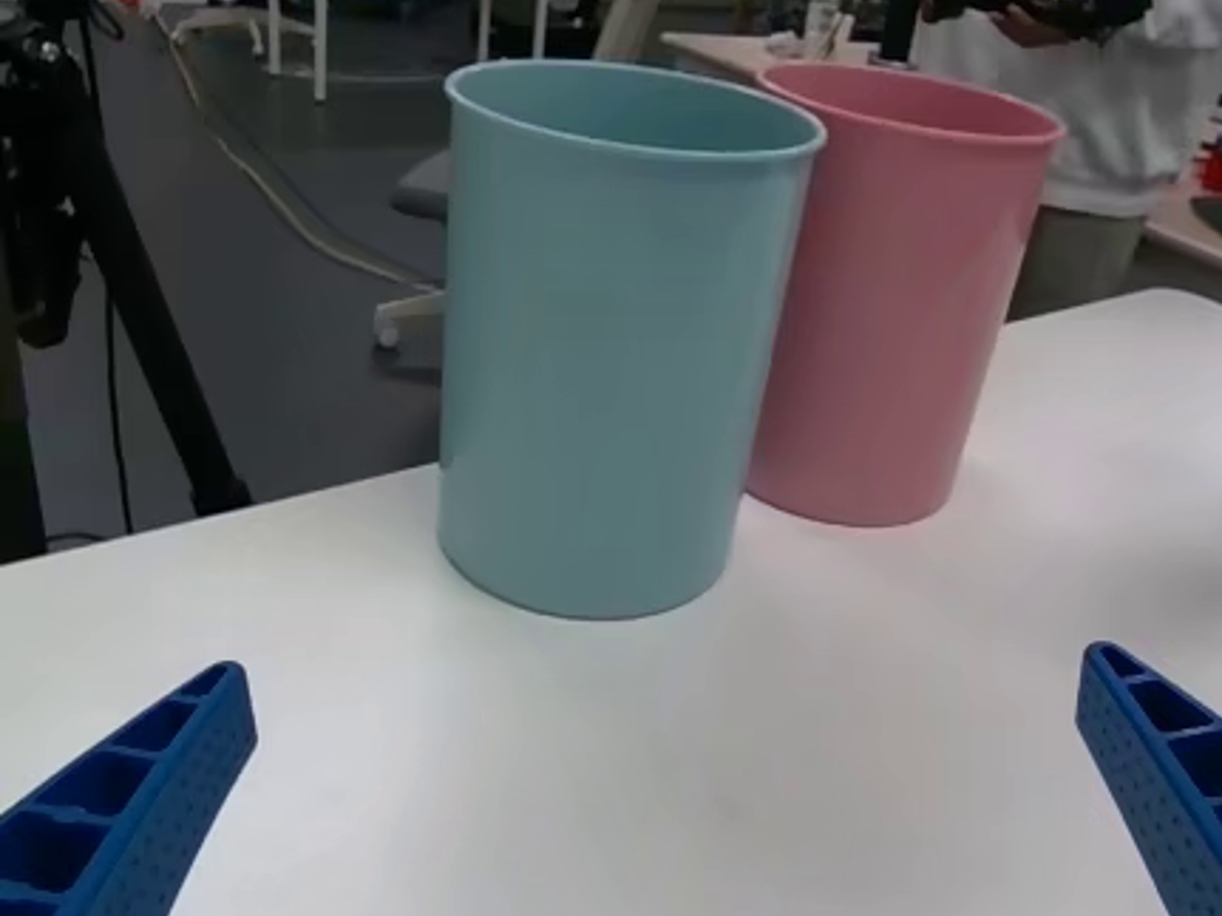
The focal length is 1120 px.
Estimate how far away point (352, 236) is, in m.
2.942
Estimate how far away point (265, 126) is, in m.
3.685
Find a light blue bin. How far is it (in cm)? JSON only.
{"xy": [616, 287], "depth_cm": 38.8}
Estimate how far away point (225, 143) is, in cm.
350.0
